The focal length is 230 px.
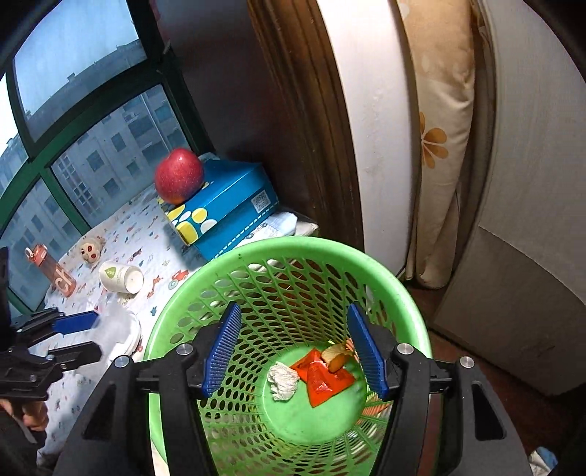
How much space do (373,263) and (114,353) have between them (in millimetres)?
407

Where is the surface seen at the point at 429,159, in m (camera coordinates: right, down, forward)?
(0.298, -0.197, 0.397)

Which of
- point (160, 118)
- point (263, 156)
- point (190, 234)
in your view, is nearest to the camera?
point (190, 234)

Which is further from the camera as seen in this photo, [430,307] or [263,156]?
[430,307]

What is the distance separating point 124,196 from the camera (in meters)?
0.717

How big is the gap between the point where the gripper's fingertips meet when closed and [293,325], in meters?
0.234

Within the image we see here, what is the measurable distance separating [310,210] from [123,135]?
829 mm

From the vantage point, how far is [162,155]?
760 millimetres

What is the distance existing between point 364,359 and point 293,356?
339 millimetres

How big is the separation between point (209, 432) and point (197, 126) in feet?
3.148

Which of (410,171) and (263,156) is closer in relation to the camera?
(263,156)

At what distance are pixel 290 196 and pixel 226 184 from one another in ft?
0.324

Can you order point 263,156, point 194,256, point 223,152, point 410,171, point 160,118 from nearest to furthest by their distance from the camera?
1. point 263,156
2. point 194,256
3. point 223,152
4. point 410,171
5. point 160,118

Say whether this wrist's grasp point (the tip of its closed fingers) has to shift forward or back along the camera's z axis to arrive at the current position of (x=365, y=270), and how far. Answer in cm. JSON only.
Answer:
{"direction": "forward", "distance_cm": 6.5}

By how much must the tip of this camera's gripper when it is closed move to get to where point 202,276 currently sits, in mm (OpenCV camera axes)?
(-106, -5, 119)

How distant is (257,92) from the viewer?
0.223 m

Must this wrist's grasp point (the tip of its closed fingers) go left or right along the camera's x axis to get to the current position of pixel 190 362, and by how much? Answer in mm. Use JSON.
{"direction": "left", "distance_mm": 38}

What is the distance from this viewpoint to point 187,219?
0.278 m

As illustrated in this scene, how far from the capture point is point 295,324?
344 millimetres

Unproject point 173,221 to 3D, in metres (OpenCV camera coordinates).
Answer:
(-0.174, -0.041, 0.295)

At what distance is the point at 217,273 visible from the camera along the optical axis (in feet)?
0.834

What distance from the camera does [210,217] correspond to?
0.294m

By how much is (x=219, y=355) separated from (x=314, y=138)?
248 mm

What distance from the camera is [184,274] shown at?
0.342 metres

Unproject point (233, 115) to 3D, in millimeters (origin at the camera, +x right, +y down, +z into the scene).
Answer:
(-92, -208, 296)

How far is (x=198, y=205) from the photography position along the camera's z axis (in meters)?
0.294

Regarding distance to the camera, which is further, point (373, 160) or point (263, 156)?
point (373, 160)
